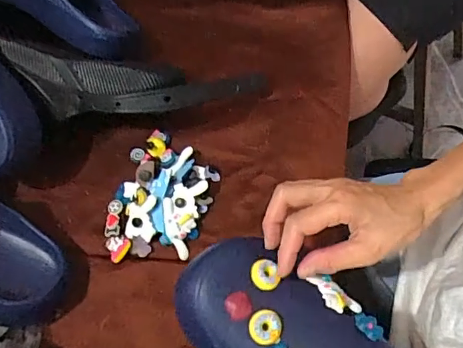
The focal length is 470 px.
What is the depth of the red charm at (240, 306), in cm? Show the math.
Edges: (238, 291), (238, 321)
True size ≈ 2.3 cm
Apparent size = 321 - 291 = 30 px
Distance from the camera = focal length · true size / apparent size = 470 · 2.3 / 30 = 36.0 cm
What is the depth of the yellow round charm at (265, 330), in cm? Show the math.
Edges: (265, 309), (265, 346)
True size ≈ 2.9 cm
Apparent size = 346 - 309 = 37 px
Distance from the camera = focal length · true size / apparent size = 470 · 2.9 / 37 = 36.8 cm
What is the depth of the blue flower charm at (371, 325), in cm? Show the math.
Edges: (356, 314), (384, 340)
True size ≈ 3.2 cm
Apparent size = √((384 - 356)² + (340 - 314)²) = 38 px
Distance from the camera = focal length · true size / apparent size = 470 · 3.2 / 38 = 39.6 cm
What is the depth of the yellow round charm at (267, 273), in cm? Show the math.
Edges: (265, 258), (265, 291)
True size ≈ 2.6 cm
Apparent size = 291 - 258 = 33 px
Distance from the camera = focal length · true size / apparent size = 470 · 2.6 / 33 = 37.0 cm
